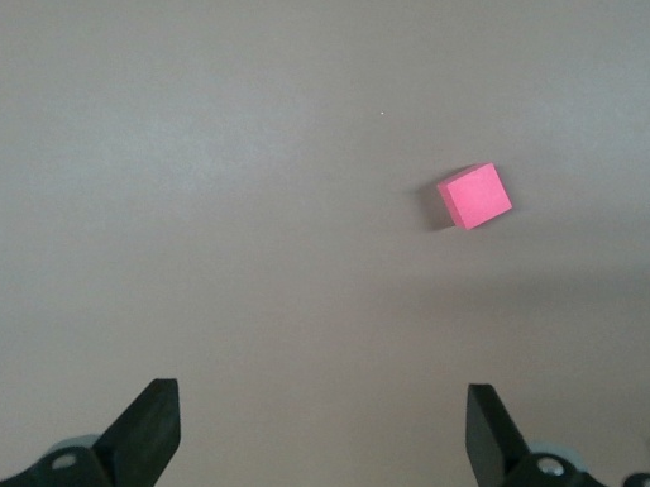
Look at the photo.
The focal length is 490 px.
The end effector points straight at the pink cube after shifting 15.1 centimetres right and 6.0 centimetres up.
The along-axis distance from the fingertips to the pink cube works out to 41.1 centimetres.
